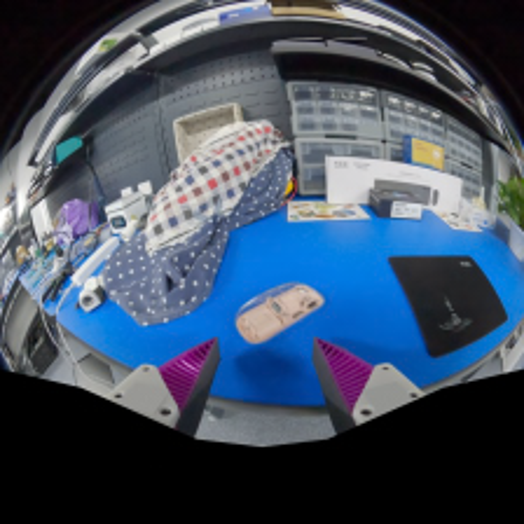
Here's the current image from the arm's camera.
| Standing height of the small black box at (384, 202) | 0.05m |
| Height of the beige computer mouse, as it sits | 0.02m |
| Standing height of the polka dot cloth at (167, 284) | 0.13m |
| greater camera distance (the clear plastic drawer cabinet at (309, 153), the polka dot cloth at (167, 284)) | the clear plastic drawer cabinet |
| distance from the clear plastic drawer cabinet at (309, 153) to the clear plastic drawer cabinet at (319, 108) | 0.15m |
